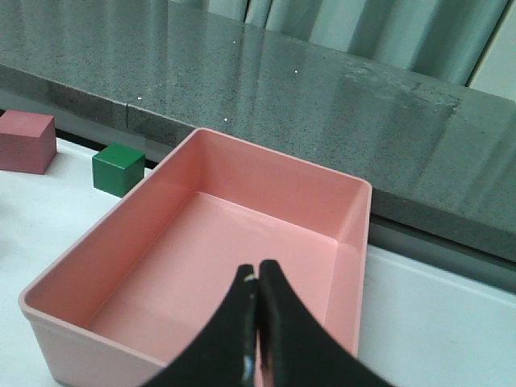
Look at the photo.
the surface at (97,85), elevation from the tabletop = 9.7 centimeters.
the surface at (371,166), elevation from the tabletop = 9.2 centimeters.
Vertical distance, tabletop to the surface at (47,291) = 8.8 centimeters.
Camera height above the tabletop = 35.5 centimeters.
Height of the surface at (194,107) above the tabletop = 9.6 centimeters.
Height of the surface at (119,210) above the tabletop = 9.9 centimeters.
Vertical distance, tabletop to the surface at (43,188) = 0.0 centimeters.
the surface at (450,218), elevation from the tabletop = 8.5 centimeters.
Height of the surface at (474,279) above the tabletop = 0.0 centimeters.
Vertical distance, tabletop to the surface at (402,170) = 9.3 centimeters.
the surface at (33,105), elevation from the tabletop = 4.3 centimeters.
